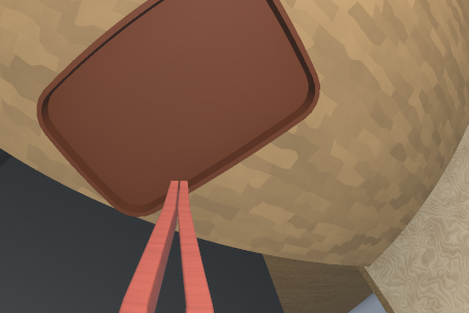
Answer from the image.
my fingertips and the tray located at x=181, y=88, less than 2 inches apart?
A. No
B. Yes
A

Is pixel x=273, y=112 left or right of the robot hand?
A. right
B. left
A

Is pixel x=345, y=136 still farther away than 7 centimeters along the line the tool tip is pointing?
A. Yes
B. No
A

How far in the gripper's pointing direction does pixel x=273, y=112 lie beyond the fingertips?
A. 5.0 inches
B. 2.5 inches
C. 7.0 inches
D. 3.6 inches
A

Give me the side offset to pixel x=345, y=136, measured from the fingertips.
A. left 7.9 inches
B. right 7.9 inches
B

